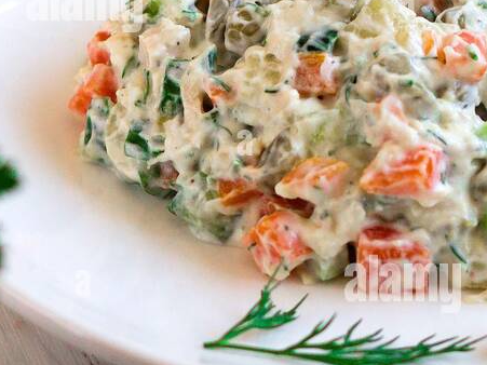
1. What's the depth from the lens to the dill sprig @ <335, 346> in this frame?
~15.7 inches
